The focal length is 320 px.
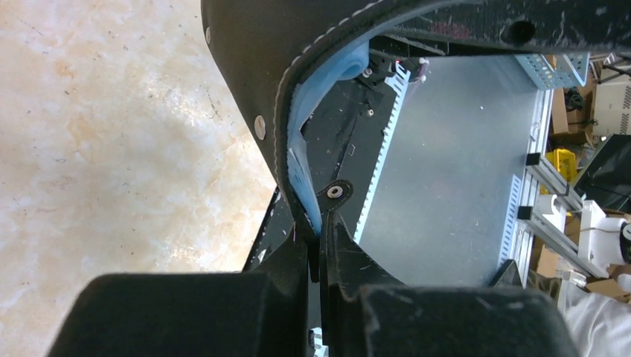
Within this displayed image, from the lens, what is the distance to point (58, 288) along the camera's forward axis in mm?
242

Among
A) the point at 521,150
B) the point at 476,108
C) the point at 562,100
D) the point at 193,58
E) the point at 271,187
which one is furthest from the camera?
the point at 562,100

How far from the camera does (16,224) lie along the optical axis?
23.1 cm

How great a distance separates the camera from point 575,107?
2499 millimetres

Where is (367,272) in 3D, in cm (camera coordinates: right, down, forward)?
(1.3, 2.5, 8.6)

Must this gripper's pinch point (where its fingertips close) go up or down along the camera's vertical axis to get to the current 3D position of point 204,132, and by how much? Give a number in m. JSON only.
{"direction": "up", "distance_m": 0.064}

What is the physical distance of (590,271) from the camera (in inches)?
31.87

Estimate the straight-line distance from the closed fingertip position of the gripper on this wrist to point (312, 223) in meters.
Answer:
0.041

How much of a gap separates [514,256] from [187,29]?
26.88 inches

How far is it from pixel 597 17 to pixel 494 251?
0.592 m

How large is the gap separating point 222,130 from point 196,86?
0.157ft

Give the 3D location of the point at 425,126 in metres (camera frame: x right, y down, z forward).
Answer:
(0.164, -0.082, 0.500)

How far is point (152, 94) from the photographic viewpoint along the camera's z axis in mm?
287

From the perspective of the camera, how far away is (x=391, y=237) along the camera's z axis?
1.454ft

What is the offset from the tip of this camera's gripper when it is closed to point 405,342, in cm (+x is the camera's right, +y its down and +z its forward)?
(0.9, -0.2, -11.6)

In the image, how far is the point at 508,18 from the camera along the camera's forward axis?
0.098m

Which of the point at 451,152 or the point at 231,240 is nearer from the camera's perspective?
the point at 231,240

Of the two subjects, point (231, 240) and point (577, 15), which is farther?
point (231, 240)

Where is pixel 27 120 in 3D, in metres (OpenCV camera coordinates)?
(-0.219, -0.043, 0.237)

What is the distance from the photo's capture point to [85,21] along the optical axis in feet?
0.856

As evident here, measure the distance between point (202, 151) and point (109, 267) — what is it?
12.6cm

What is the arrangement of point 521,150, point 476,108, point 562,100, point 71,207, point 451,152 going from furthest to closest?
point 562,100
point 521,150
point 476,108
point 451,152
point 71,207

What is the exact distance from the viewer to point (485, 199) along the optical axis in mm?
588

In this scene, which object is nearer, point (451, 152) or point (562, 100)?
point (451, 152)

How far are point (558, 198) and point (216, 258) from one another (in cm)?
78.3

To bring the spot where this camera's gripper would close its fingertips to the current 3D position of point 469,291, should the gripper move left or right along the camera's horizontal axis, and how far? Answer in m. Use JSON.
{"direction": "right", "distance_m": 0.016}

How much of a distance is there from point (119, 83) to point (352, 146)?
0.257 meters
